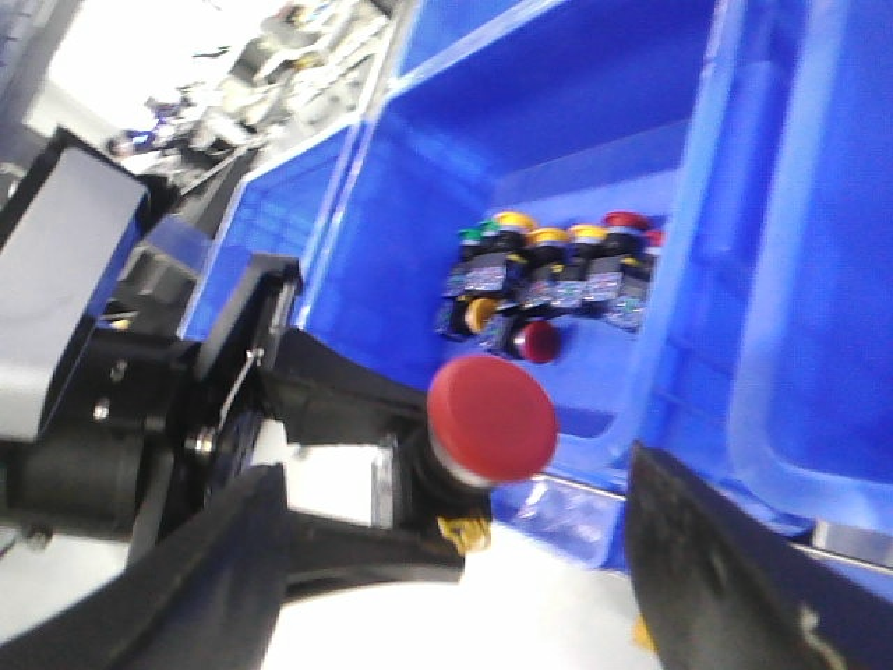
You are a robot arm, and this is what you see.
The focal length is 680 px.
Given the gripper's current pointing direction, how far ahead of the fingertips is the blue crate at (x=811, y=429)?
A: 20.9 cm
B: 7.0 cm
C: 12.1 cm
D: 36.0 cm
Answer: C
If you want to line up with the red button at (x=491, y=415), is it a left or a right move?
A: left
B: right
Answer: B
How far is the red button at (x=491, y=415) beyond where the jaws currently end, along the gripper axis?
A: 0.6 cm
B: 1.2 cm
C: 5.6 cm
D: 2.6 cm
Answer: C
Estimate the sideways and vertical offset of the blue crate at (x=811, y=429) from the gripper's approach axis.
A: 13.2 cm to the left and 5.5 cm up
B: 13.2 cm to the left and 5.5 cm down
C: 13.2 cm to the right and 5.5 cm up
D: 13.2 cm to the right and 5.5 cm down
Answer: D
